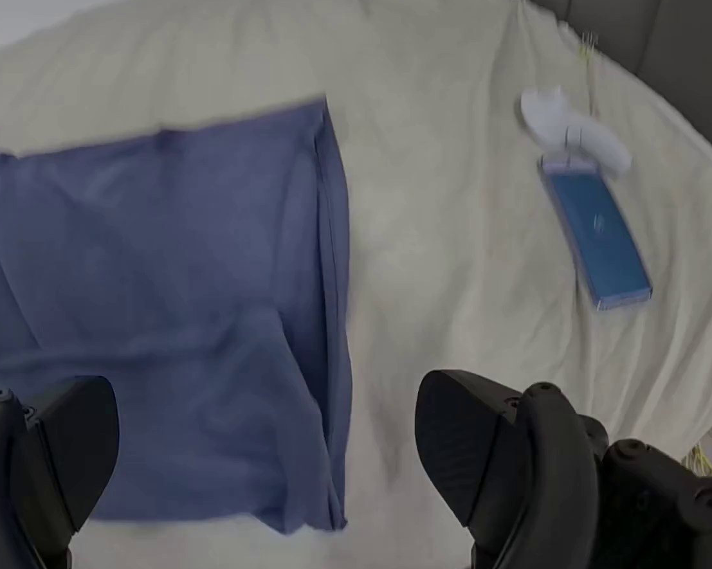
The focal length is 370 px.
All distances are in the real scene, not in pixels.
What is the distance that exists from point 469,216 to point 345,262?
111mm

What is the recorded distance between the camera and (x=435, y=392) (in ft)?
0.35

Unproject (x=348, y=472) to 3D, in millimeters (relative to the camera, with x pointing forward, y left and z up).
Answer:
(204, 0, -112)

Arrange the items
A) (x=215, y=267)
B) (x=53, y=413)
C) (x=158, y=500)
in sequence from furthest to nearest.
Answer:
1. (x=215, y=267)
2. (x=158, y=500)
3. (x=53, y=413)

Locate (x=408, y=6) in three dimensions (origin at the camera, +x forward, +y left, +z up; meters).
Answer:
(0.468, -0.109, 0.429)

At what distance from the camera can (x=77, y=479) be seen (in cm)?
6.3

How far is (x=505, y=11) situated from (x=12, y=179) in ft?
2.46

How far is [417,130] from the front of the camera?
1.083ft

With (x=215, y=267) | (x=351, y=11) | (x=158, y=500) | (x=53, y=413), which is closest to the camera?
(x=53, y=413)

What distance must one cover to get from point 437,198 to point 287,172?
0.13 m

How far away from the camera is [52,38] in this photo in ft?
1.63

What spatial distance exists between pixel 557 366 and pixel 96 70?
67.5cm

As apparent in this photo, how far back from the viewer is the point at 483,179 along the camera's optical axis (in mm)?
304

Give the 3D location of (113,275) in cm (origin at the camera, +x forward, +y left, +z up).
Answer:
(24.1, 18.5, 0.0)

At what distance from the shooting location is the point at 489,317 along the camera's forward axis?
0.820 feet

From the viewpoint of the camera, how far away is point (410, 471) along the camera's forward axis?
20.5 cm

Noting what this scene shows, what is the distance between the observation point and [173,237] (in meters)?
0.25

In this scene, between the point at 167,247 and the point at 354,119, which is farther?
the point at 354,119

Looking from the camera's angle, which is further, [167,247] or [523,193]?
[523,193]

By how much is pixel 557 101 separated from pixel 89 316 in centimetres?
46.5

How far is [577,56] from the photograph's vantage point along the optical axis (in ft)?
1.27

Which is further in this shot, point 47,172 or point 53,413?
point 47,172

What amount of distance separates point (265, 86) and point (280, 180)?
0.16 metres
